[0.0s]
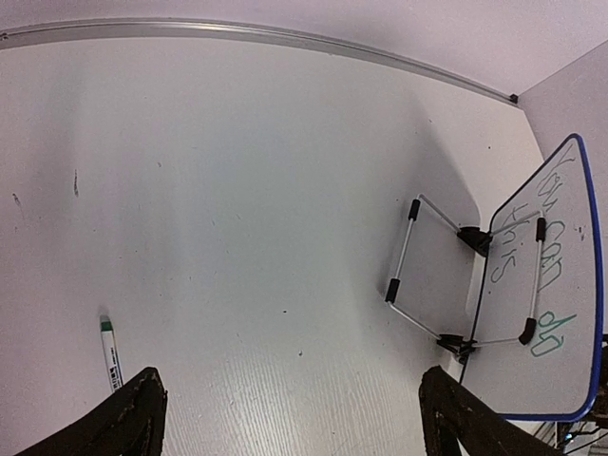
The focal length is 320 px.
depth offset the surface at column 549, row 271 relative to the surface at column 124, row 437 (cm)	18.7
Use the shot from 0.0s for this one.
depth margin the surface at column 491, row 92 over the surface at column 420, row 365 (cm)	32.5
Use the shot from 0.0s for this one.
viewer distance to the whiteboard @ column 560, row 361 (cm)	19.1
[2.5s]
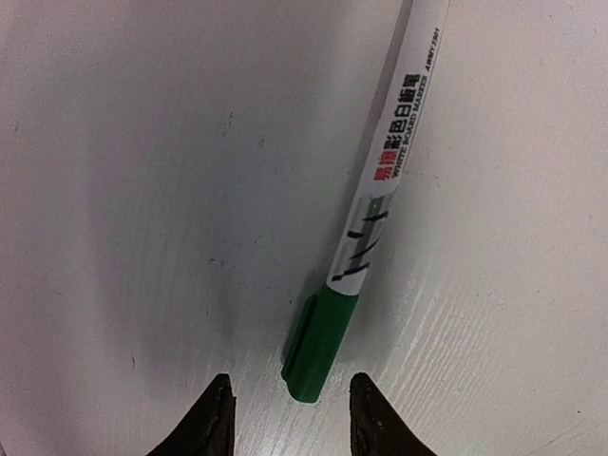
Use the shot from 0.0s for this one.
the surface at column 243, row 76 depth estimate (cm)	35.3
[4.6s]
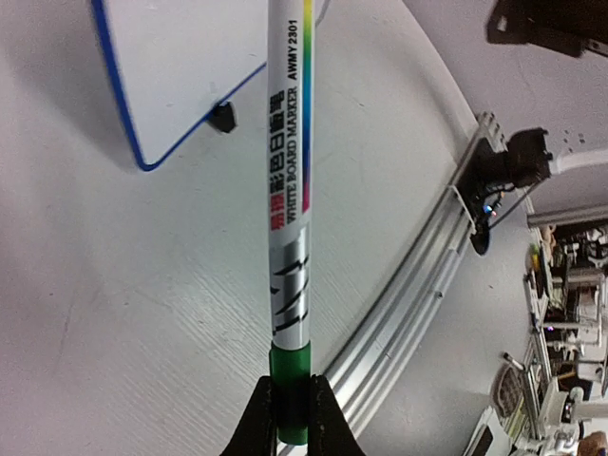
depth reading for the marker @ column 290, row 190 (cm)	6.9
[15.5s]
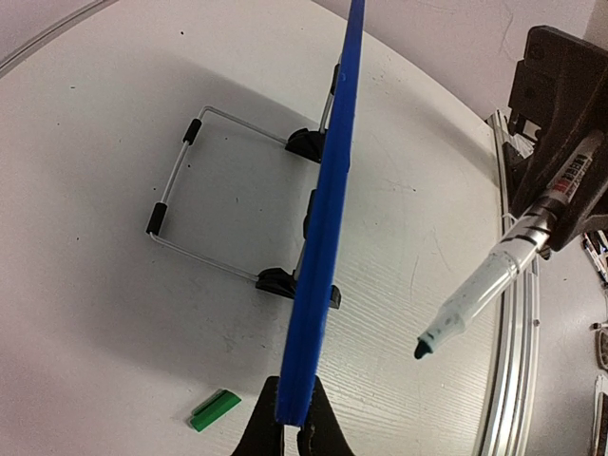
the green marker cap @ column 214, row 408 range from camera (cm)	21.0
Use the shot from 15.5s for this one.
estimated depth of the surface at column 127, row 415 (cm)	18.7
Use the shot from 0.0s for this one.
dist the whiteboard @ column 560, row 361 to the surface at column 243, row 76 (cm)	43.7
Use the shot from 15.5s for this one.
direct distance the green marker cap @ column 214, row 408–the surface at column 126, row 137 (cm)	25.6
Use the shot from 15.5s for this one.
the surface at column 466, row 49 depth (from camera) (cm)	53.2
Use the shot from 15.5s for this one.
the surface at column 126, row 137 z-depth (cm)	28.0
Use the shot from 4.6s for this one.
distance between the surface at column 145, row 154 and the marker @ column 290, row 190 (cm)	18.4
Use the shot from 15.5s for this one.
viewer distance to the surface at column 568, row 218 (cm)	6.6
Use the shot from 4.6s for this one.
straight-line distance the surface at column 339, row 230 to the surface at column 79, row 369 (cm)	29.1
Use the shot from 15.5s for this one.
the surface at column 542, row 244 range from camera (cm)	6.8
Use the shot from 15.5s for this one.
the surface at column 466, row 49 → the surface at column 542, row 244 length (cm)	65.0
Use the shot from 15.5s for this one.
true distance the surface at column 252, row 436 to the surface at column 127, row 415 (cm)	19.4
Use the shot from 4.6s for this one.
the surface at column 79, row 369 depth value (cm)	19.8
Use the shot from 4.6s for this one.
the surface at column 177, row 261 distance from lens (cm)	25.8
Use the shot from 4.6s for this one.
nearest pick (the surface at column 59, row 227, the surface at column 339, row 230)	surface at column 59, row 227
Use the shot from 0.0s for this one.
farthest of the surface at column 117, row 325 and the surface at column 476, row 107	surface at column 476, row 107
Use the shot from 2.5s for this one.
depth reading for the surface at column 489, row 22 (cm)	8.1
